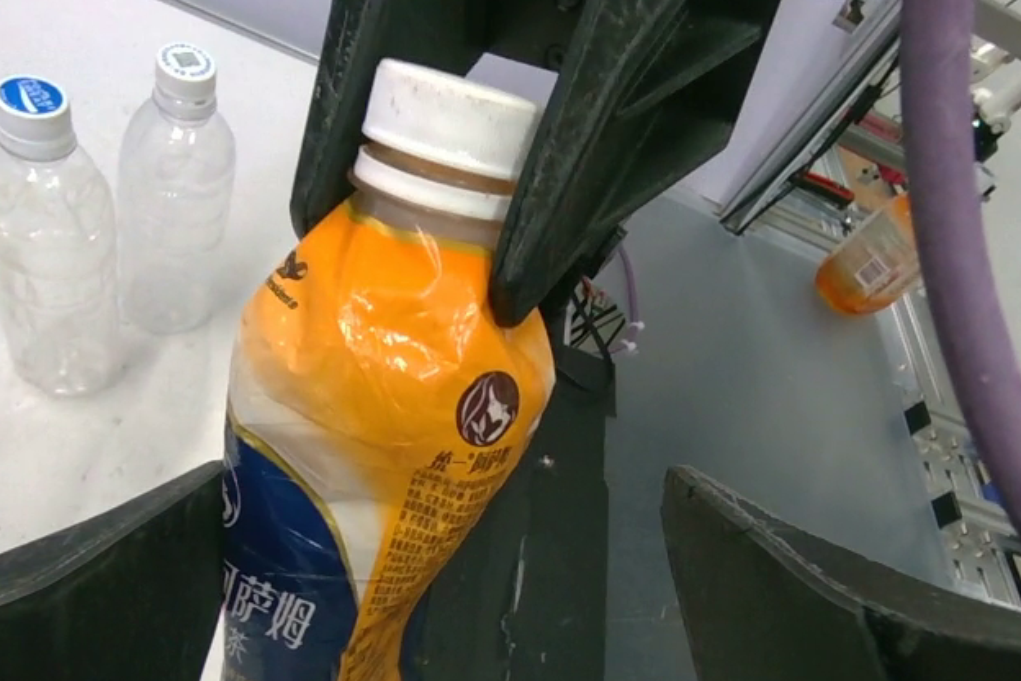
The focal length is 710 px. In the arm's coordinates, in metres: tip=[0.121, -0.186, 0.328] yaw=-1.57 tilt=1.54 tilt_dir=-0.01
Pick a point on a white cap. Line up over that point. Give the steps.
White cap: at (28, 100)
Going straight down, the gripper lands at: (451, 477)
Gap right in the picture: about -0.168 m
Gap up in the picture: about 0.209 m
Picture right, in the arm's axes = (cos(yaw), sin(yaw)) = (cos(-1.57), sin(-1.57)) = (0.001, -1.000)
Picture up, in the arm's axes = (-sin(yaw), cos(yaw)) = (1.000, 0.001)
Move = gap right * picture right + gap up * picture up = -0.168 * (0.001, -1.000) + 0.209 * (1.000, 0.001) = (0.209, 0.168) m
New position = tip + move = (0.121, -0.186) + (0.209, 0.168) = (0.330, -0.018) m
Distance to move = sqrt(0.209^2 + 0.168^2) = 0.268 m
Lined up before the move (within 0.02 m)? 0.268 >= 0.02, so no
